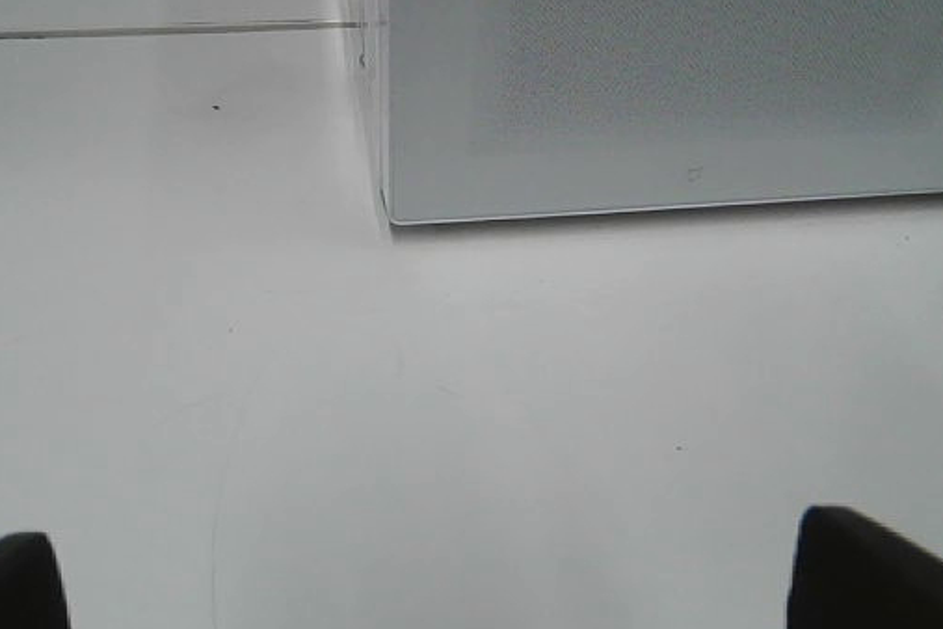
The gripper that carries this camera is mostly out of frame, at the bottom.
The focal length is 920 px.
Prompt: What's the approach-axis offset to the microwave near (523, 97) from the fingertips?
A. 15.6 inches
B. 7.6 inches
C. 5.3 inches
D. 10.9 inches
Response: A

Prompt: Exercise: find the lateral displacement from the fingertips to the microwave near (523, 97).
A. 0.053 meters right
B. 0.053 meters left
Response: A

